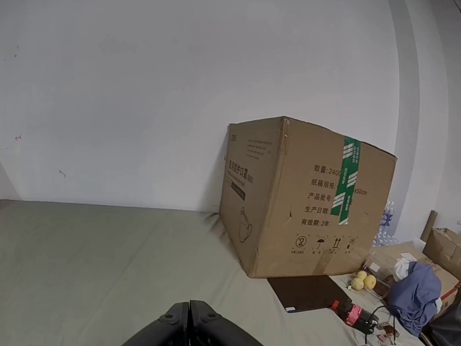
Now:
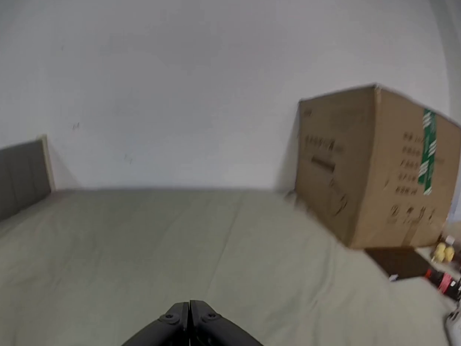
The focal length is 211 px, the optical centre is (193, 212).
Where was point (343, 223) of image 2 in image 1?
[248, 251]
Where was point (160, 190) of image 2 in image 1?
[89, 206]
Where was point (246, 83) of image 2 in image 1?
[177, 106]
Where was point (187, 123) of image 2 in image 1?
[117, 143]
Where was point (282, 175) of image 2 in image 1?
[207, 197]
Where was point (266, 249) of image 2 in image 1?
[163, 273]
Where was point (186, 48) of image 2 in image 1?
[124, 69]
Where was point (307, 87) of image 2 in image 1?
[238, 112]
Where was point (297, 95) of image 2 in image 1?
[227, 120]
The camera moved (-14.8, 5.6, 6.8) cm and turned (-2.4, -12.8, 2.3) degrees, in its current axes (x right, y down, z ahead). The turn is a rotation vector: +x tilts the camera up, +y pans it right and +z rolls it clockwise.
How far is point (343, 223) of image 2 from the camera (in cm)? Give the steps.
In image 1: (248, 251)
Lens distortion: too large to triangulate
Depth by eye: about 58.4 cm
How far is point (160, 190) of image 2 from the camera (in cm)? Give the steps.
In image 1: (89, 206)
Lens distortion: too large to triangulate
Depth by eye: about 110.5 cm
